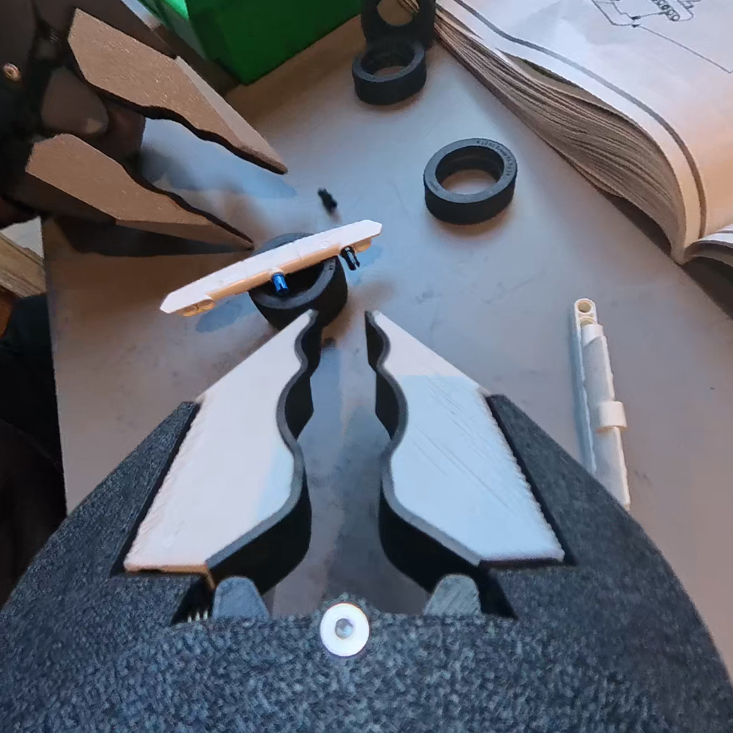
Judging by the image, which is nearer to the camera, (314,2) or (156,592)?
(156,592)

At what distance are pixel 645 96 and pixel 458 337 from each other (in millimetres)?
116

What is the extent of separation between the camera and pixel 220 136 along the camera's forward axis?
0.627 ft

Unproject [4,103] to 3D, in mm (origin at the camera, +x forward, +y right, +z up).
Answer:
(169, -152, 110)

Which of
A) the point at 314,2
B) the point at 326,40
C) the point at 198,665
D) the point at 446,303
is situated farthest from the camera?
the point at 326,40

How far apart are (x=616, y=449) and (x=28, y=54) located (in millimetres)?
266

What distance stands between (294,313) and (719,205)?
0.168m

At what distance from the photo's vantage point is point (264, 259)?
18.1 centimetres

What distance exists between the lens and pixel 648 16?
191mm

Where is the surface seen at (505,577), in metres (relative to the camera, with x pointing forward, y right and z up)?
(0.063, 0.020, -0.031)

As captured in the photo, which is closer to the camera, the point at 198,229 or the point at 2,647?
the point at 2,647

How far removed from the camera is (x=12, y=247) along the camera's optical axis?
2.594 feet

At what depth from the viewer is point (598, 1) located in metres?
0.207

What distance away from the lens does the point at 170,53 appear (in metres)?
0.178

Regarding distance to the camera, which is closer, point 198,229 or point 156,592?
point 156,592

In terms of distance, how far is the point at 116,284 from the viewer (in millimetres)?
231

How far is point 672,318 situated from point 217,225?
0.202 metres

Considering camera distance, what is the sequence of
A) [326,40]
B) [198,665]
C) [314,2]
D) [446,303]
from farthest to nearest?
[326,40] > [314,2] > [446,303] > [198,665]

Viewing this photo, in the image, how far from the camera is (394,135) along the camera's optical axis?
23.8 centimetres

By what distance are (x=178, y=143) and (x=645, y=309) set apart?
285 millimetres

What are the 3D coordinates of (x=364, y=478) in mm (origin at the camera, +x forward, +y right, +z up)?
(165, -1, -43)

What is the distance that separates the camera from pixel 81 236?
25.3 centimetres

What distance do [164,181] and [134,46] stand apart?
0.093 meters
